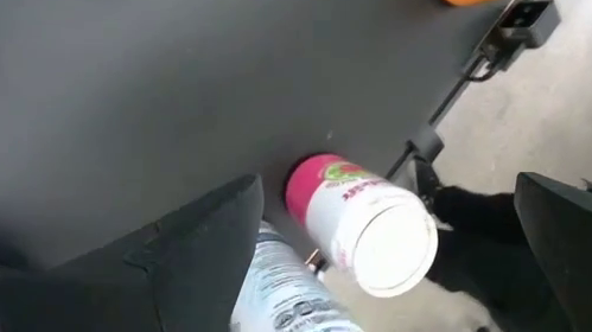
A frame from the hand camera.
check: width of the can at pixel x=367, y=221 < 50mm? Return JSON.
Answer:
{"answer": false}
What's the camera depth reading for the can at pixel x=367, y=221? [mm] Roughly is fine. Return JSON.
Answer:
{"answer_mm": 215}
